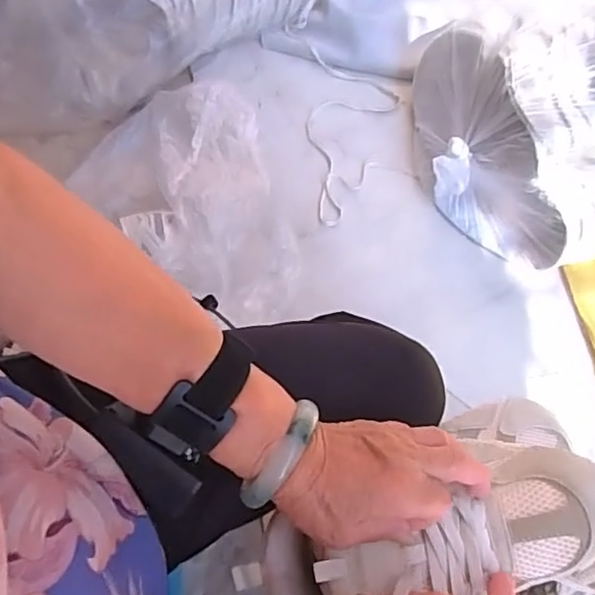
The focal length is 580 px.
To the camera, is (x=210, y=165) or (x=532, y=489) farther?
(x=210, y=165)

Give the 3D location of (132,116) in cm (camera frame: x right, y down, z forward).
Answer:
(-26.6, -29.4, 95.8)

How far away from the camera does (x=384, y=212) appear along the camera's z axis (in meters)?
0.94

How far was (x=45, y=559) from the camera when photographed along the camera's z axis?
0.887ft

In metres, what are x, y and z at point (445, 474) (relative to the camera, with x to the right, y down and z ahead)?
(0.088, 0.104, 0.342)

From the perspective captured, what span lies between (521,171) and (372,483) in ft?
2.06

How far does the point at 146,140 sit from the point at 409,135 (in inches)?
17.38

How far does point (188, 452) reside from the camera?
32.6 cm

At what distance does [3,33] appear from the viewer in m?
1.00

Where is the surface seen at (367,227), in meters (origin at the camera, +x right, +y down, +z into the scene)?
(0.113, -0.112, 0.926)

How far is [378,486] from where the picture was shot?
313mm

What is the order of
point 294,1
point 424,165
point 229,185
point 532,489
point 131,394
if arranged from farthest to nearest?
point 294,1
point 424,165
point 229,185
point 532,489
point 131,394

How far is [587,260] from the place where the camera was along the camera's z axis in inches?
34.91

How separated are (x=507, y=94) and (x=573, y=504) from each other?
0.63 metres

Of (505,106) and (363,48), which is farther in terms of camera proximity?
(363,48)

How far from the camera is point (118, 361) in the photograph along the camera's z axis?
28.7cm

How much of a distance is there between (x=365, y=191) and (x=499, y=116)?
0.767ft

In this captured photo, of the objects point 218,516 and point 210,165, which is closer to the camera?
point 218,516

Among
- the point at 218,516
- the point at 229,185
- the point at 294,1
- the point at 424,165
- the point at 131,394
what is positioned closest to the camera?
the point at 131,394

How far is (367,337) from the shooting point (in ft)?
1.55

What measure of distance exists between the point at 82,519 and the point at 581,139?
0.77 m

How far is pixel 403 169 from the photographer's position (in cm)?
97.4

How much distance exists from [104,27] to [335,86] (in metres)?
0.39
